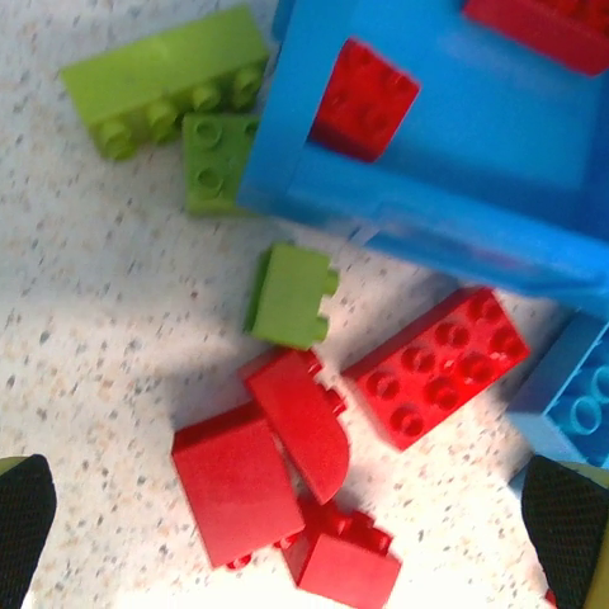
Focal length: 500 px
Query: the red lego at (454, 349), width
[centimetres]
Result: 3.5 centimetres.
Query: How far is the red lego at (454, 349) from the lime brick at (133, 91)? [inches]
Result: 5.4 inches.
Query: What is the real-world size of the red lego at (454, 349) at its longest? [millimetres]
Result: 61 millimetres.
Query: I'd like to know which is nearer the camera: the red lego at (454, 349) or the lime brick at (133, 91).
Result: The lime brick.
